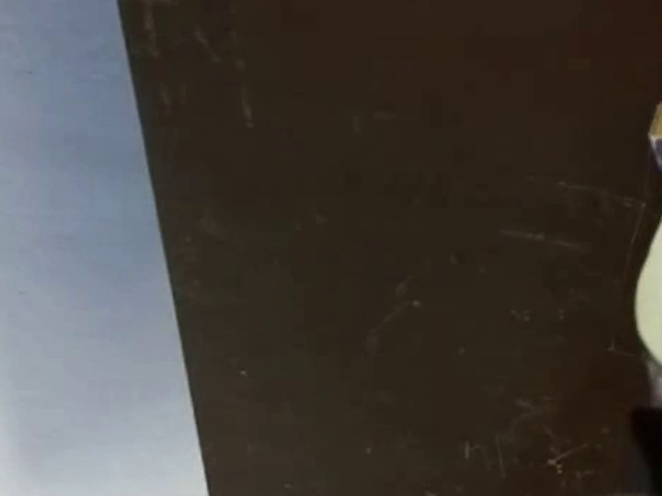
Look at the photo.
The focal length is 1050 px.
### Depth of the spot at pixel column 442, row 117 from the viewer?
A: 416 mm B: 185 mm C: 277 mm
A

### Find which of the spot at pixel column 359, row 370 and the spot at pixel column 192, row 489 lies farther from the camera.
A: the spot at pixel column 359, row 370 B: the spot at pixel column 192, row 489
B

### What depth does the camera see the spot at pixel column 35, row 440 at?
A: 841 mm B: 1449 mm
A

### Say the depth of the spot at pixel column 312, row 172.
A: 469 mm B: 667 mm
A

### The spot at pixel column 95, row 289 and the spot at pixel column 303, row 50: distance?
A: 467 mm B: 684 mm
A

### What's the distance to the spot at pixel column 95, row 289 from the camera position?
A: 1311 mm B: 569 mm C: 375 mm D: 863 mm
D

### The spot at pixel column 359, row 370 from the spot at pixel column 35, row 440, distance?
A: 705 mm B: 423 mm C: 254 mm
B

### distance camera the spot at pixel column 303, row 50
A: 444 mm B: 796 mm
A

